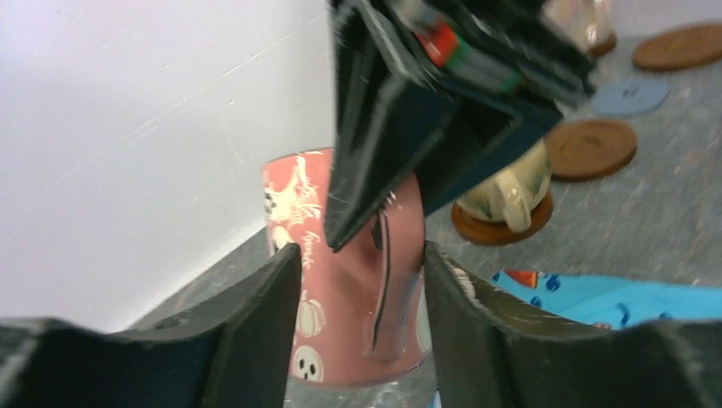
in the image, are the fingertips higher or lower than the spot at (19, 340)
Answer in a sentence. In the image, the fingertips appear higher than the spot at (19, 340).
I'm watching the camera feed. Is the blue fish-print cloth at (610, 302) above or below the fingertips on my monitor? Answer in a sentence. The blue fish-print cloth at (610, 302) appears below the fingertips in the picture.
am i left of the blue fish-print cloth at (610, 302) Yes
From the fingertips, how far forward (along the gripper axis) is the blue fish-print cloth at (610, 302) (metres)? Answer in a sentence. The blue fish-print cloth at (610, 302) lies ahead of the gripper tips, along the gripper axis, by 0.021 m.
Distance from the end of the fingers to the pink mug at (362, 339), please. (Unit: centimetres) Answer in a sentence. From the fingertips, the distance to the pink mug at (362, 339) comes to 3.8 cm.
